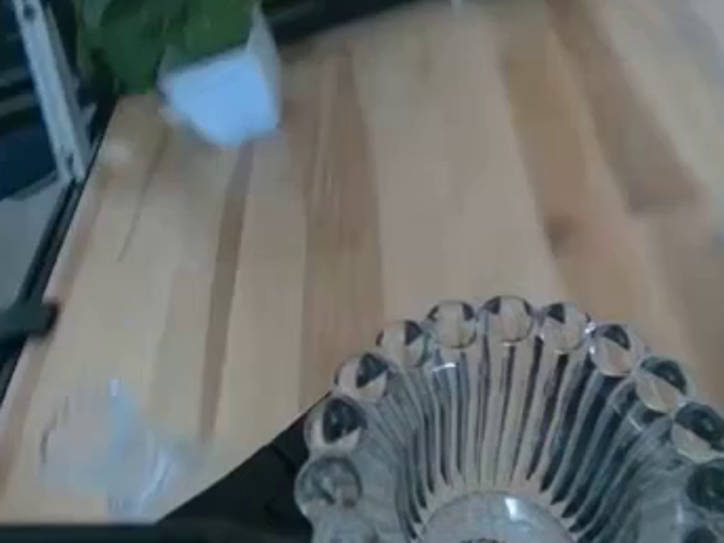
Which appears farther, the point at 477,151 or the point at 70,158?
the point at 70,158

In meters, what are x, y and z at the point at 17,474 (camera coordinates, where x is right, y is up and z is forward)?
(-0.178, -0.106, 0.367)

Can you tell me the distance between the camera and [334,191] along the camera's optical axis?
0.434 metres

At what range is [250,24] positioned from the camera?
0.437 m

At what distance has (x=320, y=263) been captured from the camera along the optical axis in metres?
0.394

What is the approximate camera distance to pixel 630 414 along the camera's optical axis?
0.259 ft

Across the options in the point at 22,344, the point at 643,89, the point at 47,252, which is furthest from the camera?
the point at 47,252

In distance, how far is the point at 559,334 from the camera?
3.63 inches

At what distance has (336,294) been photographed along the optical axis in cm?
37.3

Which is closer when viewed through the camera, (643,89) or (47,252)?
(643,89)

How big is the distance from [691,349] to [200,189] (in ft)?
1.107

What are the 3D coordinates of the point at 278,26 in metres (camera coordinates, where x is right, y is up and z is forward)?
(-0.069, 0.205, 0.579)

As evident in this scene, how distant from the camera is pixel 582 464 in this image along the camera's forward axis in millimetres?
86

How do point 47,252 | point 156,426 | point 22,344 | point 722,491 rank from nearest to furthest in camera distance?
point 722,491
point 156,426
point 22,344
point 47,252

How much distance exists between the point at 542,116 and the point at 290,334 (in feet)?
0.663

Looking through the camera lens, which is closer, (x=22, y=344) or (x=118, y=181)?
(x=22, y=344)

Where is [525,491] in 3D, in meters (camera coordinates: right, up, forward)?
(0.023, -0.031, 0.094)

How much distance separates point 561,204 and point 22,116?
51.4 cm

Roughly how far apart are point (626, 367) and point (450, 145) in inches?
13.87

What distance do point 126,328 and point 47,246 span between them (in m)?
0.132

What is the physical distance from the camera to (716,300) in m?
0.291

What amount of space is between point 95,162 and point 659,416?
555 mm

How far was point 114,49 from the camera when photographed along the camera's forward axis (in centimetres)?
43.9
